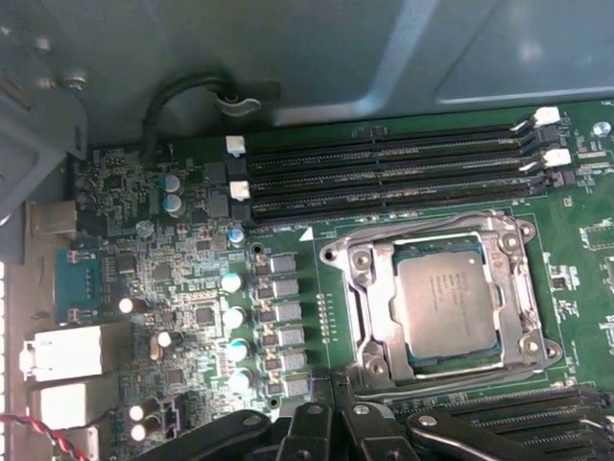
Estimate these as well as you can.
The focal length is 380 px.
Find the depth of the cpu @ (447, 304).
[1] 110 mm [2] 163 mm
[2] 163 mm
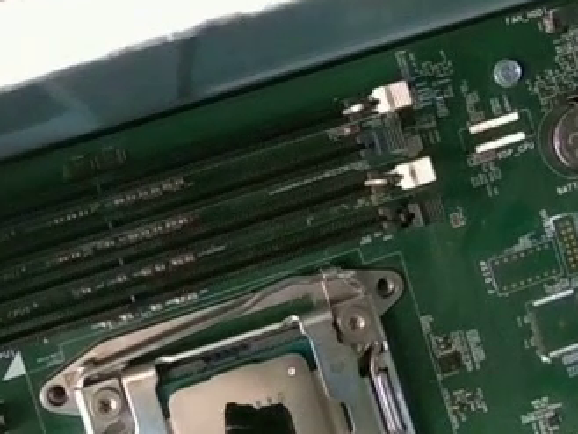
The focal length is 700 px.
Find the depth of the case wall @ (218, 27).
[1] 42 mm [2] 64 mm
[1] 42 mm
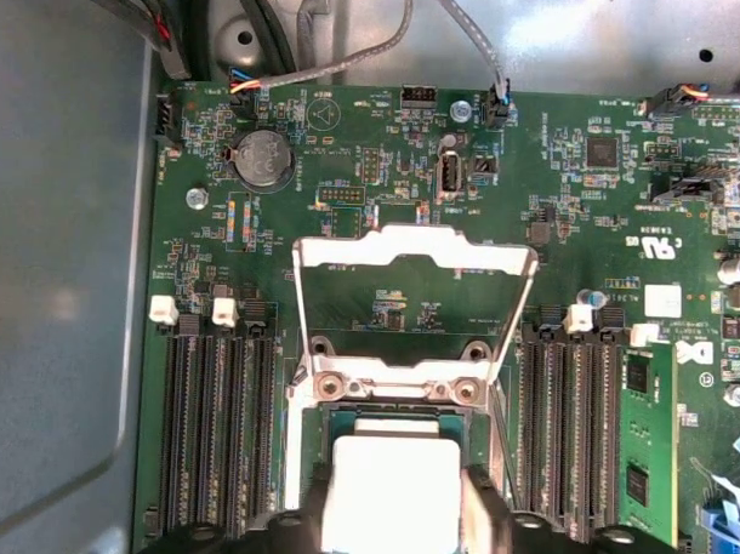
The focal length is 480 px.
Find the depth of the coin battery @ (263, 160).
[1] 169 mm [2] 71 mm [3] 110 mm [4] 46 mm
[1] 169 mm
